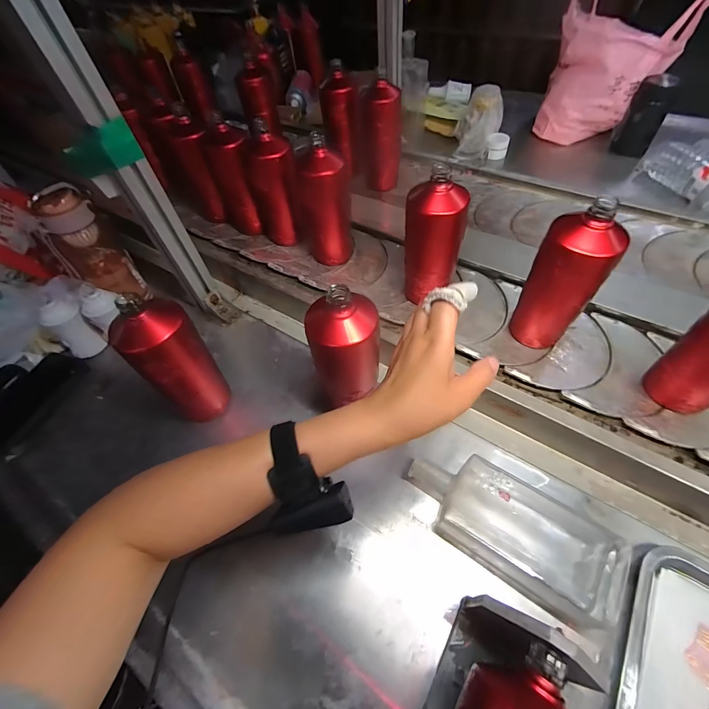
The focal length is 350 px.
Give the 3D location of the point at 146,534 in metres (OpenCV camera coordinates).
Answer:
(-0.150, 0.130, 0.249)

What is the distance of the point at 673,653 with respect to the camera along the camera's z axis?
1.084ft

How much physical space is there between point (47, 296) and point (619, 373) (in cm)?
85.7

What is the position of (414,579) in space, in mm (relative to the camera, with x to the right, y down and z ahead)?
(66, 251, 386)

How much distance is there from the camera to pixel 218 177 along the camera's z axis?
2.285ft

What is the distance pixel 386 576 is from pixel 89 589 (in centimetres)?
28.4

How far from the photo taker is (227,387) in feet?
1.73

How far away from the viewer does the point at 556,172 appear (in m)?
0.86

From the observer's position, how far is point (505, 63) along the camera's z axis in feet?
5.02

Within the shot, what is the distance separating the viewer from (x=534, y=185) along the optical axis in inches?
29.78

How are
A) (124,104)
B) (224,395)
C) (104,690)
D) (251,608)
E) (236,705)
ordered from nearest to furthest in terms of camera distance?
(104,690), (236,705), (251,608), (224,395), (124,104)

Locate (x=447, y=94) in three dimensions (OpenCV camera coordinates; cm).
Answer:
(27.8, -78.1, 103.9)

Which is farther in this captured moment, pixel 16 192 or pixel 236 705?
pixel 16 192

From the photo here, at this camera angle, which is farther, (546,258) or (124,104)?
(124,104)

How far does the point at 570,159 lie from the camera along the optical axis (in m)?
0.87

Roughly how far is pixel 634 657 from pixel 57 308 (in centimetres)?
85.5

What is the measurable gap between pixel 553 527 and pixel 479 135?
89.3 cm

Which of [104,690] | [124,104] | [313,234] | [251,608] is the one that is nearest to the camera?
[104,690]

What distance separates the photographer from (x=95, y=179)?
46.1 cm

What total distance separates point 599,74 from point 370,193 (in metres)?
0.58

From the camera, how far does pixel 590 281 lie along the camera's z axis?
16.21 inches

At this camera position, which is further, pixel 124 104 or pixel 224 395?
pixel 124 104

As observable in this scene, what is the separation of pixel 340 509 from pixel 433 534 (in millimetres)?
169
